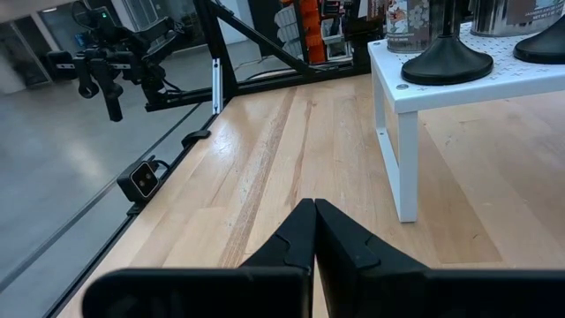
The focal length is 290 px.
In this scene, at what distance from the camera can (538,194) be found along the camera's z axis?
306 millimetres

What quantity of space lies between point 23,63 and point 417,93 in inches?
224.21

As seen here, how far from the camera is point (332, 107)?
62.3cm

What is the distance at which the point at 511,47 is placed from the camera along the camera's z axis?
0.938ft

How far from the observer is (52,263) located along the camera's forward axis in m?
1.433

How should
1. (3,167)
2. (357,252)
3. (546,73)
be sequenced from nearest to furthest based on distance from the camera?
(357,252) → (546,73) → (3,167)

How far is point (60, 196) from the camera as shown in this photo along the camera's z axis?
2.063 metres

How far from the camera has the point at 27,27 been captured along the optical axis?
3.958 meters

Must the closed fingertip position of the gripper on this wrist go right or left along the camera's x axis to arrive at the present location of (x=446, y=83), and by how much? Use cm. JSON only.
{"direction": "right", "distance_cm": 12.9}

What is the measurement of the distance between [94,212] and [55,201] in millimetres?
527

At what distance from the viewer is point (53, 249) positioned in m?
1.529

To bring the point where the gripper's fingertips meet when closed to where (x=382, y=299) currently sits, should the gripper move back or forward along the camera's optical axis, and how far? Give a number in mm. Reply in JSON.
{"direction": "back", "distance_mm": 62}

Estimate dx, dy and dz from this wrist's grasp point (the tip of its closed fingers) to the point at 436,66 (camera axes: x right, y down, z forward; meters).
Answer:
(0.124, -0.103, 0.142)

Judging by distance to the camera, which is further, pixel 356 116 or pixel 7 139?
pixel 7 139

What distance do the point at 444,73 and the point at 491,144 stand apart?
220 millimetres

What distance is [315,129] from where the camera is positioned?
55.3 centimetres

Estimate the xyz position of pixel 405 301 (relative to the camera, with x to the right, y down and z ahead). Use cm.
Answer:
(1.7, 2.0, 4.0)

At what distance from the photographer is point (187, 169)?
1.748 ft

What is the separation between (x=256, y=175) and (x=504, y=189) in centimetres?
32.8

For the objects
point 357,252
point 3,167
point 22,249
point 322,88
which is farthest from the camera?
point 3,167

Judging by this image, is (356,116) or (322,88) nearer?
(356,116)

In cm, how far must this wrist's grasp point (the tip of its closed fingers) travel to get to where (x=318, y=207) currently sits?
1.2

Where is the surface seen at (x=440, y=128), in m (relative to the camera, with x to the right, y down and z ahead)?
(0.249, -0.053, 0.453)

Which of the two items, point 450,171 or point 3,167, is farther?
point 3,167

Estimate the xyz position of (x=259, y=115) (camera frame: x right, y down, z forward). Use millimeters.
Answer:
(-60, -109, 675)

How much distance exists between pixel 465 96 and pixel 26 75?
5741 mm

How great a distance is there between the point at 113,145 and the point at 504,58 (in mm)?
2976
